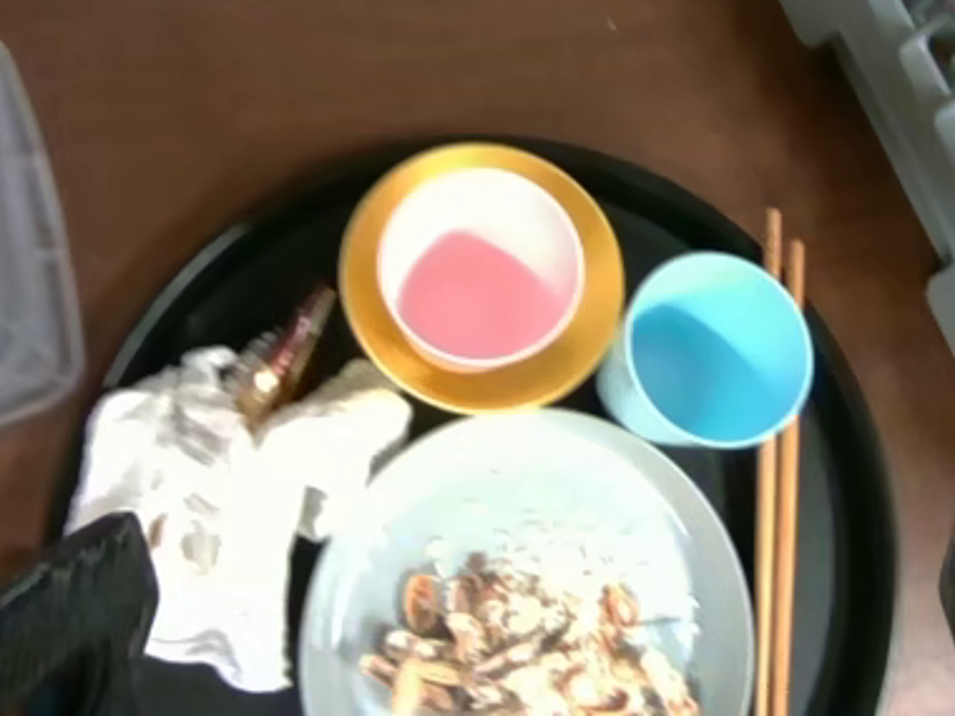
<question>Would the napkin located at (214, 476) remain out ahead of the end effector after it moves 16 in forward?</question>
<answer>no</answer>
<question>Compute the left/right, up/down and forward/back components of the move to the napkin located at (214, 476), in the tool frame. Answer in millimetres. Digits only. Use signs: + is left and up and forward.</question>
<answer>[+130, -137, +173]</answer>
